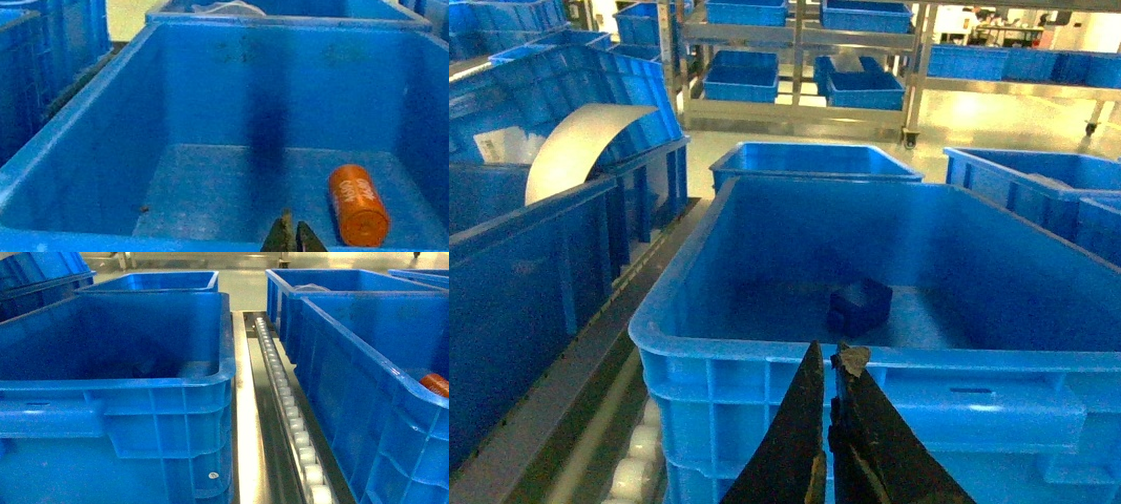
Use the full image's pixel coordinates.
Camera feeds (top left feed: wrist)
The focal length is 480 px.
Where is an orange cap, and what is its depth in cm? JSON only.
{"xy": [358, 202], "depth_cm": 41.3}
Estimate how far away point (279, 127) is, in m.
0.594
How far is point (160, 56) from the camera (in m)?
0.545
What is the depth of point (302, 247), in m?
0.089
